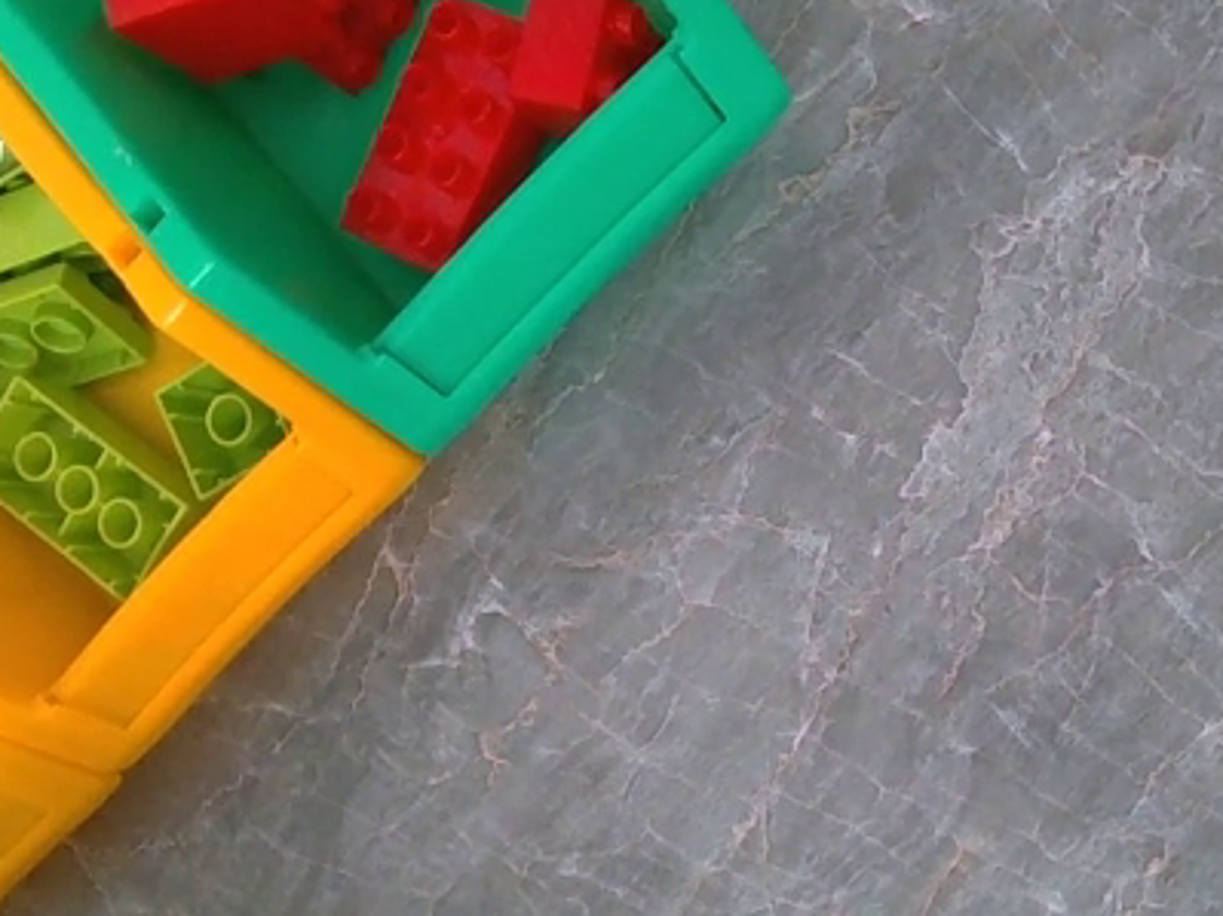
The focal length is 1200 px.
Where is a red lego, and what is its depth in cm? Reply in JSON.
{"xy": [458, 145], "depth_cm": 29.1}
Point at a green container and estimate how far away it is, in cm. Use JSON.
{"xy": [234, 176], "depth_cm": 28.9}
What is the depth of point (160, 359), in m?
0.331
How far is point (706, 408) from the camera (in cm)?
30.2
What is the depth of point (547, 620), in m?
0.313
